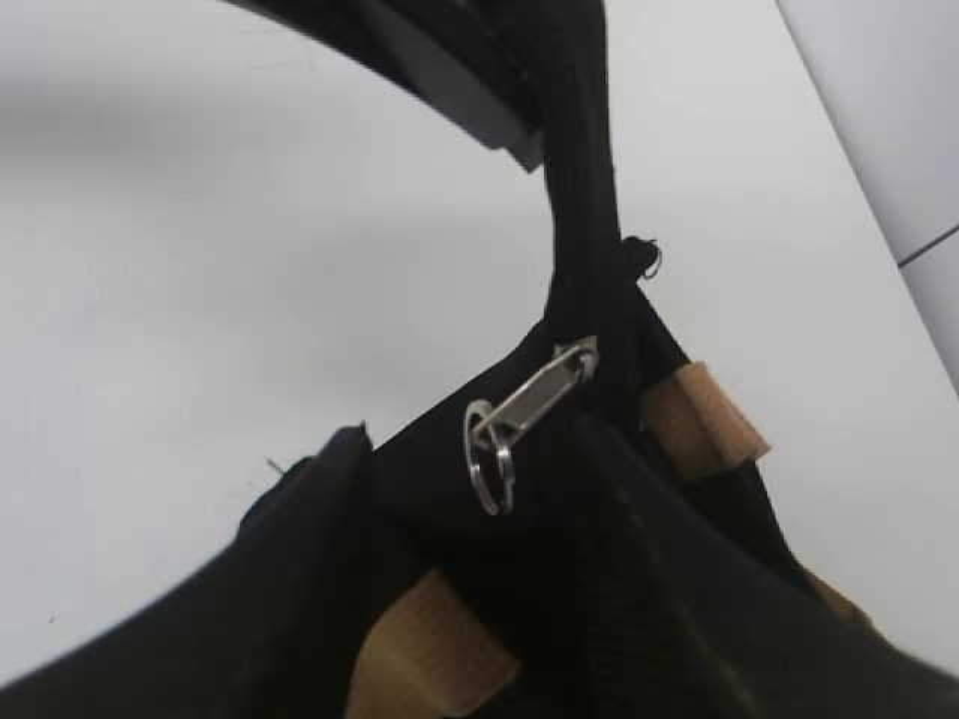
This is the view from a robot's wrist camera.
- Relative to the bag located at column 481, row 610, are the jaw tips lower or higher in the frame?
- The jaw tips are higher in the frame.
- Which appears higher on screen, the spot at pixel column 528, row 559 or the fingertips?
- In the image, the fingertips appear higher than the spot at pixel column 528, row 559.
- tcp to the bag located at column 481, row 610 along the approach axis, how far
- Counting only the direction the gripper points, the bag located at column 481, row 610 is ahead of the jaw tips by 1.2 centimeters.
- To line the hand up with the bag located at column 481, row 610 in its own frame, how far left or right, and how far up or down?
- To line the gripper up with the bag located at column 481, row 610 in its own frame, it should move 0.1 centimeters to the right and 3.9 centimeters down.
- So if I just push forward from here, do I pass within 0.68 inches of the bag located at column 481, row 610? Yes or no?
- no
